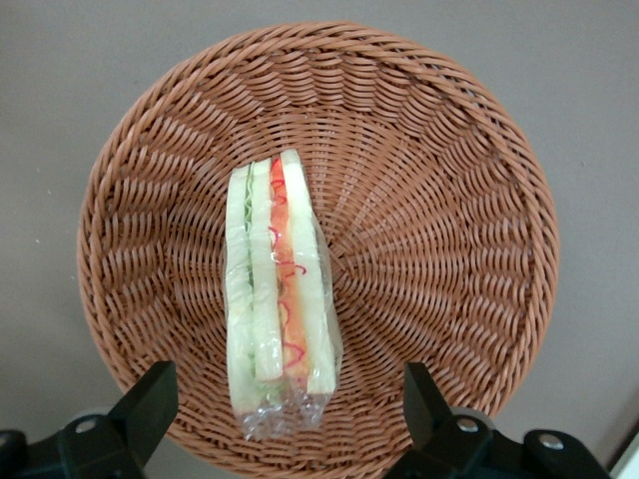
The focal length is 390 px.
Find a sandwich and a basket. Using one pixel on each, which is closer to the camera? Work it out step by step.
Sandwich: at (277, 299), depth ≈ 18.8 cm
Basket: at (439, 199), depth ≈ 26.6 cm
Comparison: 18.8 < 26.6
Closer to the camera: sandwich
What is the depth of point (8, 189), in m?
0.28
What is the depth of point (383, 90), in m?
0.23
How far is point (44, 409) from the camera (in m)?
0.31
